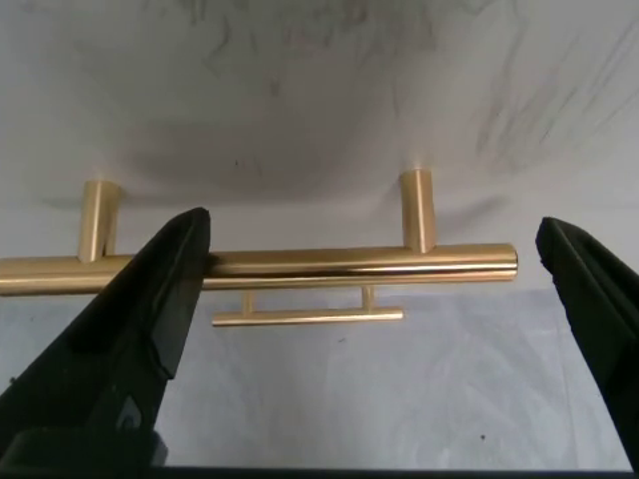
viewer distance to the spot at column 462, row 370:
0.497 metres
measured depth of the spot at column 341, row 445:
0.483 metres
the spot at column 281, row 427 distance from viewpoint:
0.491 metres
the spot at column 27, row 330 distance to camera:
0.532 metres
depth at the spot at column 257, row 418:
0.495 metres
